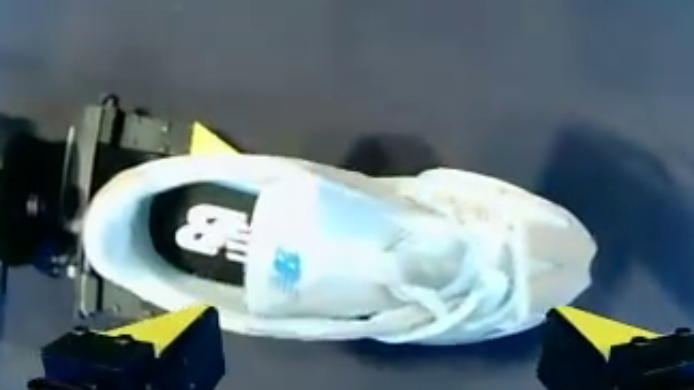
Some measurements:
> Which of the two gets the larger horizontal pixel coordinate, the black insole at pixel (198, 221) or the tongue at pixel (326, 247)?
the tongue
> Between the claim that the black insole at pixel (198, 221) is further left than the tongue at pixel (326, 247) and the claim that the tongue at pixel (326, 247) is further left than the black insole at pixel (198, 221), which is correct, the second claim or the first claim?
the first claim
